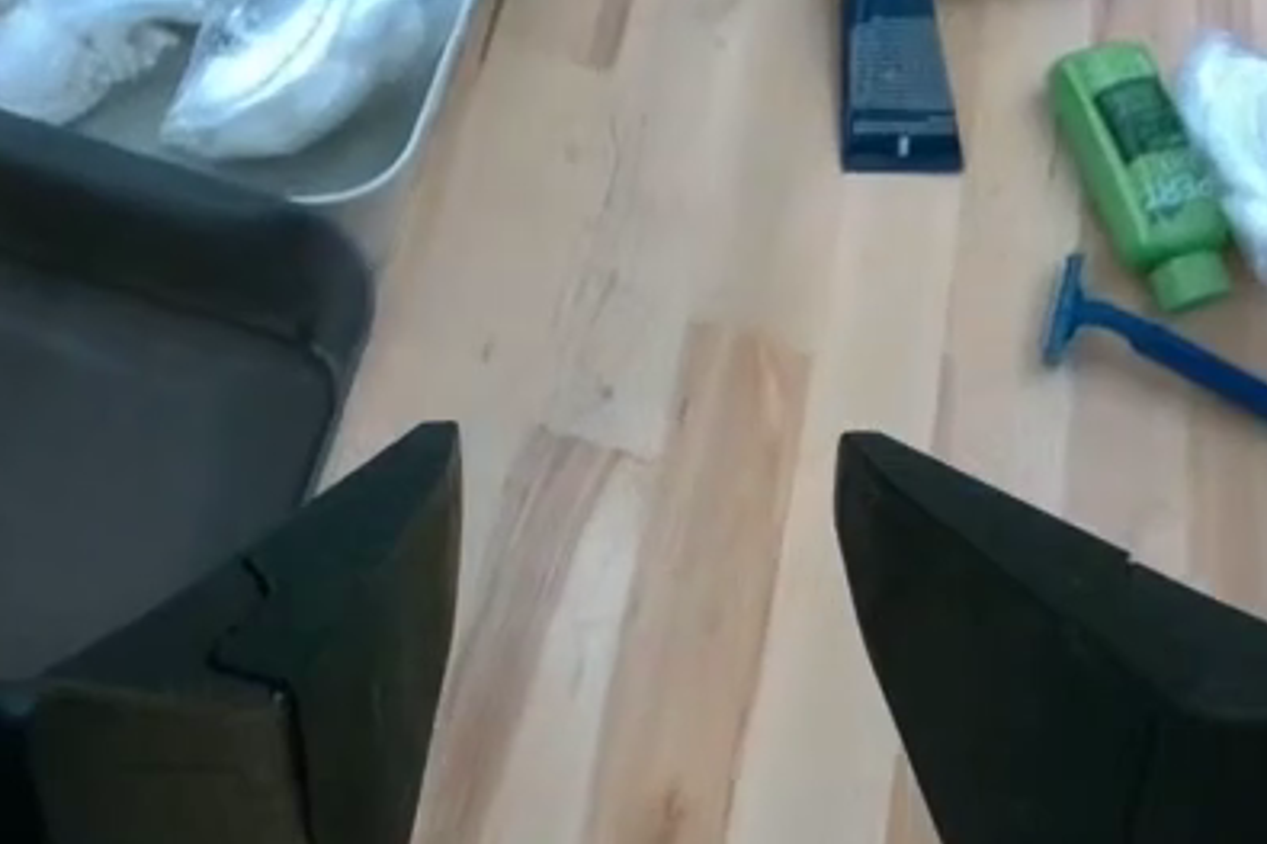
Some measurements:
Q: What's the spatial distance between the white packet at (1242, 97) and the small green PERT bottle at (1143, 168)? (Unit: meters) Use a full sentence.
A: distance from the white packet at (1242, 97) to the small green PERT bottle at (1143, 168) is roughly 0.040 m
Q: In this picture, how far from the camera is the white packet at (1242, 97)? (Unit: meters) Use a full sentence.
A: The camera sees the white packet at (1242, 97) at a depth of 0.351 m.
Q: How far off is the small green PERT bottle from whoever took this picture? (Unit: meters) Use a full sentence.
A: The distance between the lens and the small green PERT bottle is 0.357 m.
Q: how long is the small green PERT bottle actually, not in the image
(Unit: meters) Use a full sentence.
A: The length of the small green PERT bottle is about 0.097 m.
